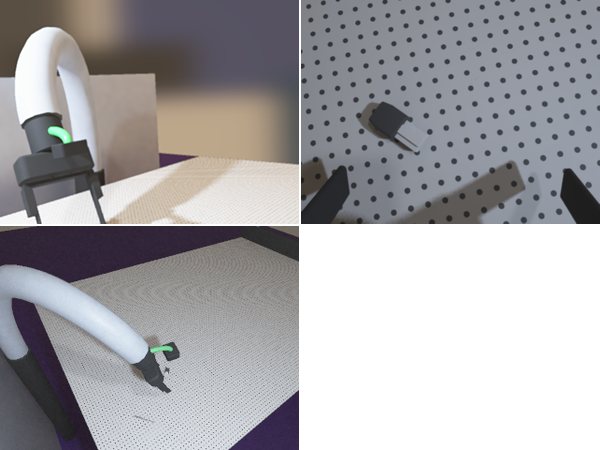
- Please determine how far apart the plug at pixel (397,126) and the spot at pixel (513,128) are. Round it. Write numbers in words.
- Seven centimetres.
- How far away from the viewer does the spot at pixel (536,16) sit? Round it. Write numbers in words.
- Seventeen centimetres.
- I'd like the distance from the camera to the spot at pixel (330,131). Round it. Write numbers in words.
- Sixteen centimetres.
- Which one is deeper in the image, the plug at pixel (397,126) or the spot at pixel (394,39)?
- The spot at pixel (394,39).
